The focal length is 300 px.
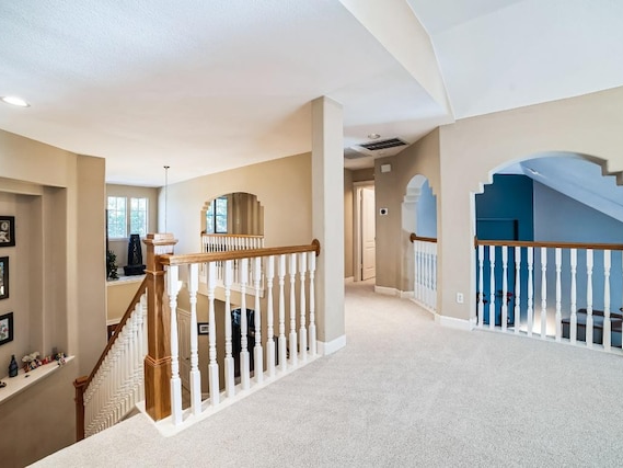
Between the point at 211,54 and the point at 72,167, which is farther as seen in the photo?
the point at 72,167

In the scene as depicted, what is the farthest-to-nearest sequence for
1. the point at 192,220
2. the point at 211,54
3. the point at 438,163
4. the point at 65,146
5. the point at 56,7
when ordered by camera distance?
the point at 192,220 → the point at 65,146 → the point at 438,163 → the point at 211,54 → the point at 56,7

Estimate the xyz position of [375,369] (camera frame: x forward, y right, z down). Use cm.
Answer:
(228, 49, 104)

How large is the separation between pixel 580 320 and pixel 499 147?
4736mm

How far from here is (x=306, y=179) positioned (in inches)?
187

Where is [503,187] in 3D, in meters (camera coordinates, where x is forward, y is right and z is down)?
(6.16, 4.02, -0.97)

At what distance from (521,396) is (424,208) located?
5.28 metres

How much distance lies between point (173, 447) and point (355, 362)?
1.38m

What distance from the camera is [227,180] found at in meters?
6.21

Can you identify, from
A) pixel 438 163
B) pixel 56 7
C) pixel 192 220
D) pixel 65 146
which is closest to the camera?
pixel 56 7

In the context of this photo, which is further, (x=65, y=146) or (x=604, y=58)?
(x=65, y=146)

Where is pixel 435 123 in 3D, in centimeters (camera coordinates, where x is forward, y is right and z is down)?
(326, 137, -122)

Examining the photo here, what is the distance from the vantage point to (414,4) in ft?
7.09

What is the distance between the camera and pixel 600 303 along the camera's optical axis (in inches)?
213

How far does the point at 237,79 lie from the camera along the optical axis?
7.41ft

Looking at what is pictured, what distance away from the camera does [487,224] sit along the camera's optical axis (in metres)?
6.40

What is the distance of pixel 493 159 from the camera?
300 centimetres

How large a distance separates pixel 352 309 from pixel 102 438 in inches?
116

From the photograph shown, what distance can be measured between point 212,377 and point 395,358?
1.46 metres

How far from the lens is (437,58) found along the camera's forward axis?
2.64m

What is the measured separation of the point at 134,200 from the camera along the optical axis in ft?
27.8

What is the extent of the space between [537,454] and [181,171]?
6.54 metres

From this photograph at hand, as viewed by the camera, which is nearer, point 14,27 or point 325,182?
point 14,27
